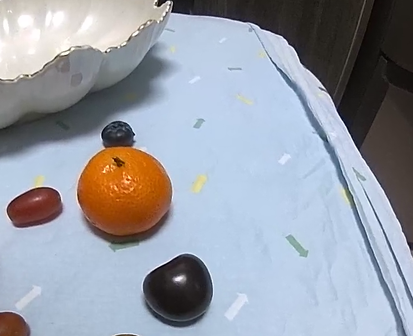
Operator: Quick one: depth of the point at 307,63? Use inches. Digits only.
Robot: 26.0
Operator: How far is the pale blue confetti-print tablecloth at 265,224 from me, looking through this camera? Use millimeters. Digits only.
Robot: 184
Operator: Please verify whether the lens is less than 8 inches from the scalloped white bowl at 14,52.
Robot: No.
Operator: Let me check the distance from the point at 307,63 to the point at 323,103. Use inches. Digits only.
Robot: 15.8
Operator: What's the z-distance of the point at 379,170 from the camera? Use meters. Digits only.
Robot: 0.677
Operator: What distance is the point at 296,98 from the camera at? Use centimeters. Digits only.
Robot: 30.2
